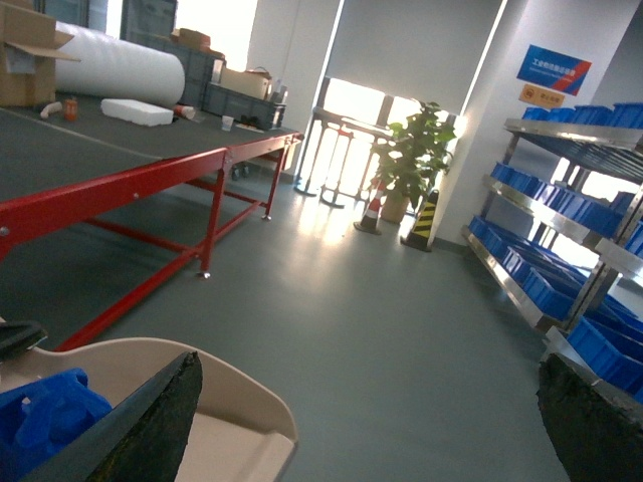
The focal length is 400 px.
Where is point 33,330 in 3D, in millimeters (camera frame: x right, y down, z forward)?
(-210, 58, 286)

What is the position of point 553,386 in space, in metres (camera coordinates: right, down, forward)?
(0.052, 0.031, 0.092)

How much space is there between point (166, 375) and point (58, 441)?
0.652 feet

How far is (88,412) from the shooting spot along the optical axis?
23.8 centimetres

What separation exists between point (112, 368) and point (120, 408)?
27.0cm

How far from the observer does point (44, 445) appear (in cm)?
21.8

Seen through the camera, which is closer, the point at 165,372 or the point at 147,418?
the point at 147,418

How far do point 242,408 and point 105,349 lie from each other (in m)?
0.117

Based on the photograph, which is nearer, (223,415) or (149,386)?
(149,386)

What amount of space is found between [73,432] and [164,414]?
0.671 feet

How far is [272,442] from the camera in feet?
1.081

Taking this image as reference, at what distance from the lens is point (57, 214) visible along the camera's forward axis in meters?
1.068

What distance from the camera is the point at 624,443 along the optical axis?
71 mm

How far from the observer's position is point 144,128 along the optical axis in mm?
2029

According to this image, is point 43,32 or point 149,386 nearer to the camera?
point 149,386

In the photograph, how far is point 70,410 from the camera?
0.231 meters

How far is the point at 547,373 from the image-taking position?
0.314 ft
